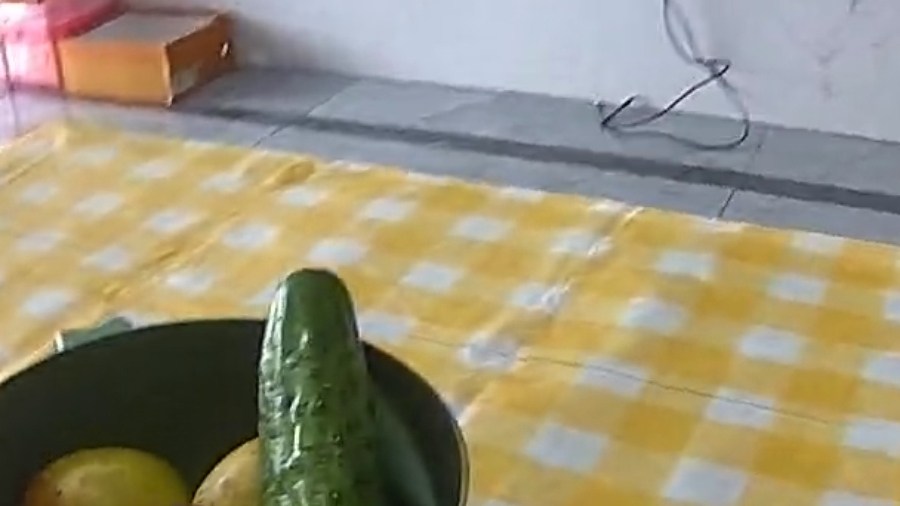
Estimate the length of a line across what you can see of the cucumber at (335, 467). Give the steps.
True size ≈ 3.7 cm
Edge pixels: (262, 470), (379, 466)
Size in the image = √((379 - 262)² + (470 - 466)²) = 117 px
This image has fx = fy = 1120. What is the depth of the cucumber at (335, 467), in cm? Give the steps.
Depth = focal length × true size / size in the image = 1120 × 3.7 / 117 = 35.4 cm
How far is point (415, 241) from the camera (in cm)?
65.1
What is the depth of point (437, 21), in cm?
198.8
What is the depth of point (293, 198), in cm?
70.4
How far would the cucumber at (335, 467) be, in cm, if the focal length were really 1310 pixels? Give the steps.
Depth = focal length × true size / size in the image = 1310 × 3.7 / 117 = 41.4 cm
